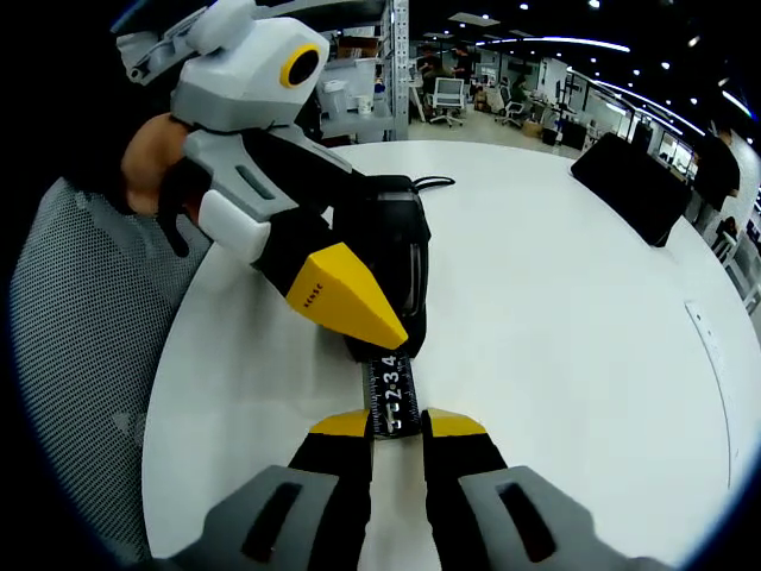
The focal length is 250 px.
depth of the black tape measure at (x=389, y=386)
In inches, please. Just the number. 4.8
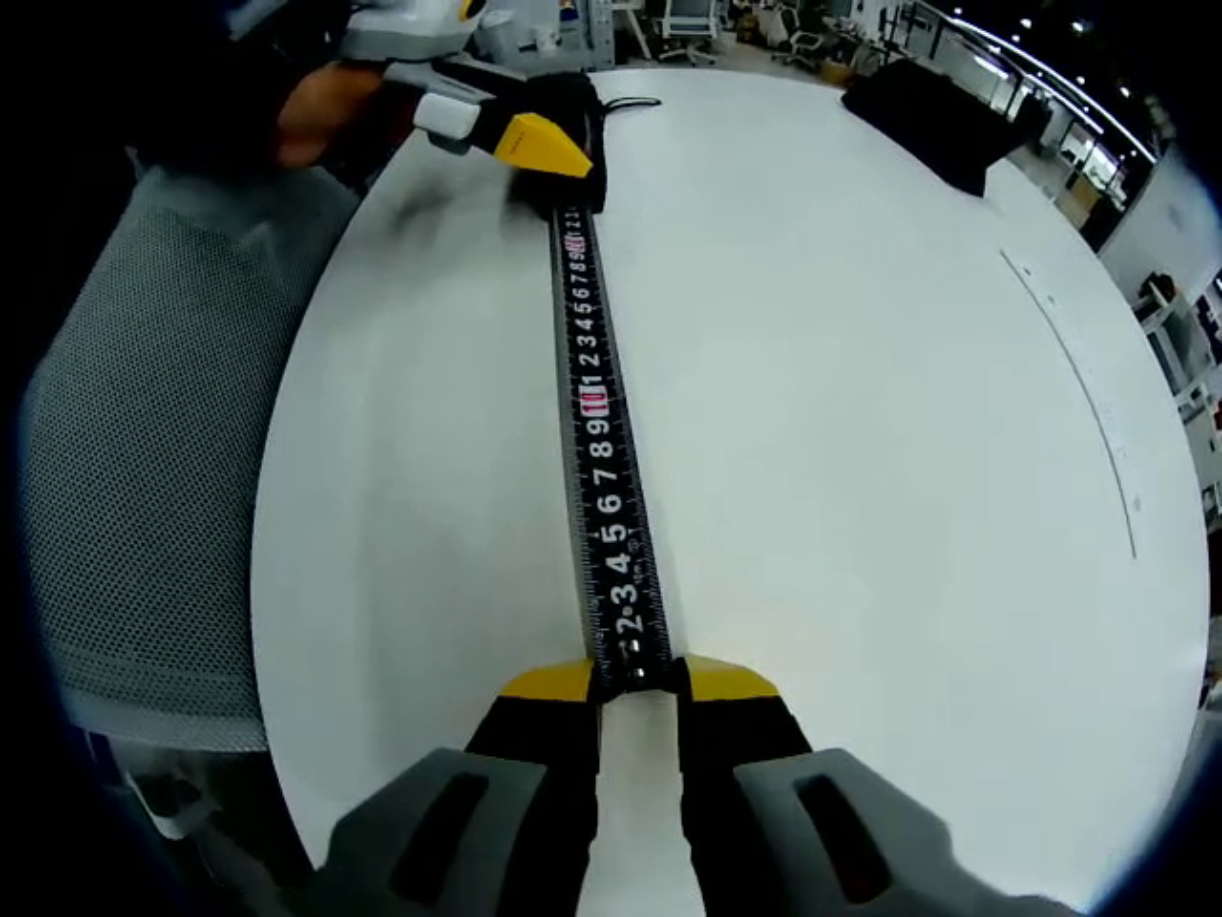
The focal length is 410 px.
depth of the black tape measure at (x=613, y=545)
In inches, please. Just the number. 5.0
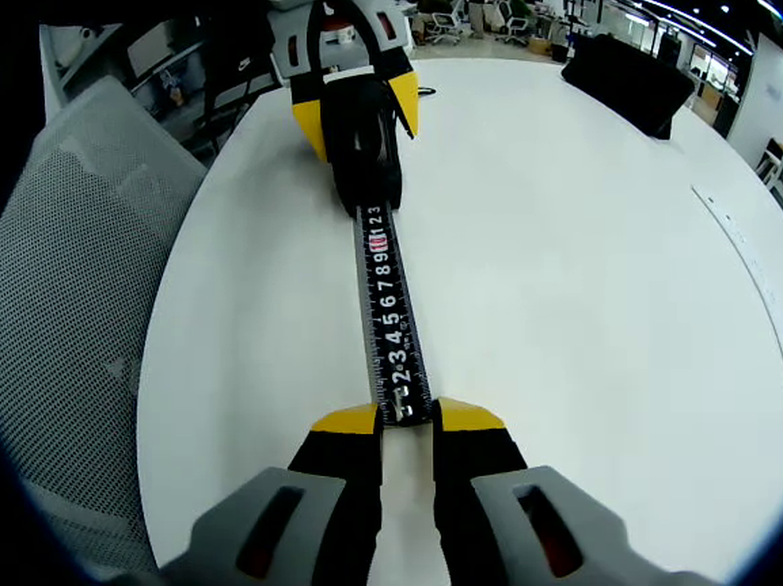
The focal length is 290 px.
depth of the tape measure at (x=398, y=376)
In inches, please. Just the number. 4.8
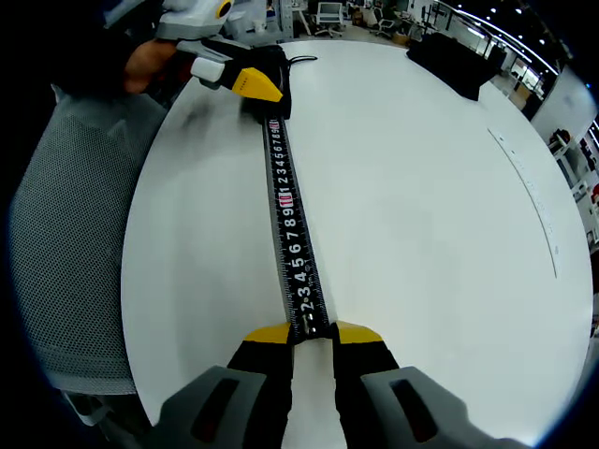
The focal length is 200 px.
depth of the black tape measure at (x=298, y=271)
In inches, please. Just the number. 5.1
